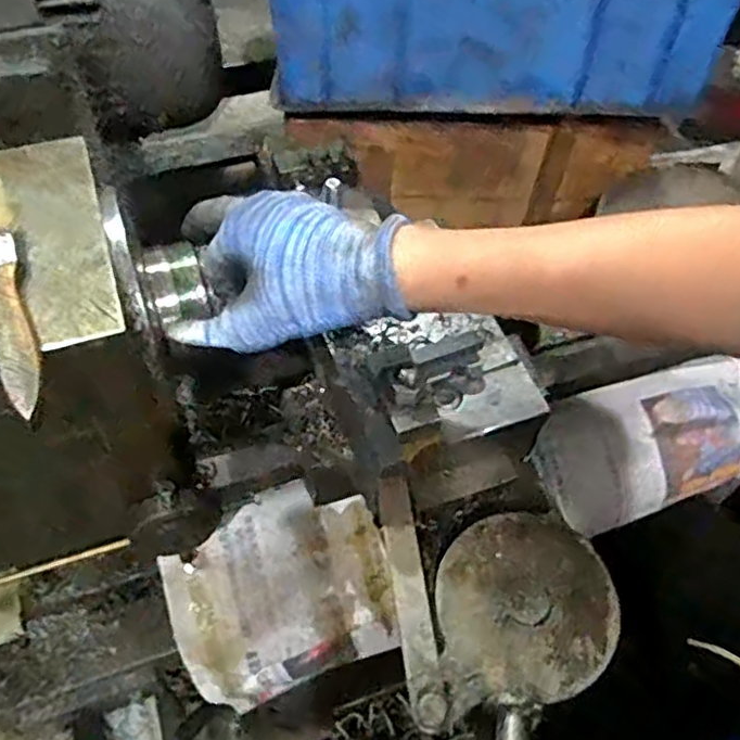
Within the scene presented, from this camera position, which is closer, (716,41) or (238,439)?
(238,439)

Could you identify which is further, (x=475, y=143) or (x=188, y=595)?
(x=475, y=143)

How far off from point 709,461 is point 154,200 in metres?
0.973

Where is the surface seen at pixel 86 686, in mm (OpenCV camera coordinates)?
(-211, 235, 533)

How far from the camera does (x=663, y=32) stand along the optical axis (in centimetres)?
58.3

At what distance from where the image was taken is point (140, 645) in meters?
0.543

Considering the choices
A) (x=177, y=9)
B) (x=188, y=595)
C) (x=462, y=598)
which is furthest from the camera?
(x=177, y=9)

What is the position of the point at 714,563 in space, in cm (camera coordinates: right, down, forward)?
(31.2, 17.5, 65.3)

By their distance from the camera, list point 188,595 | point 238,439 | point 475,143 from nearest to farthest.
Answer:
point 238,439, point 188,595, point 475,143

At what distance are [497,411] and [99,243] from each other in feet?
0.806

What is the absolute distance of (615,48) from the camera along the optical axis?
59.6 cm

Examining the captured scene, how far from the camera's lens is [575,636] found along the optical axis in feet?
1.271

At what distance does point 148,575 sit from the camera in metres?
0.559

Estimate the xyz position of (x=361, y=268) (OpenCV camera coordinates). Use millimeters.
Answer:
(-4, -50, 350)

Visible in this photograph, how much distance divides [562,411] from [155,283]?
361mm

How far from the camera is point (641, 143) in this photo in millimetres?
697

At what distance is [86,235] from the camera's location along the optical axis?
0.369 meters

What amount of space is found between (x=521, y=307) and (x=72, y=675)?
43.1cm

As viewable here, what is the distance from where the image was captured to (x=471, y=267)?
34.3 cm

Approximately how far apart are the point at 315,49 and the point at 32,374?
0.408m

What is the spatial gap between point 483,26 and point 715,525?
493 millimetres

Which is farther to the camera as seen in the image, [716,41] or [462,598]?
[716,41]

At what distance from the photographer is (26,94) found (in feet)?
1.769
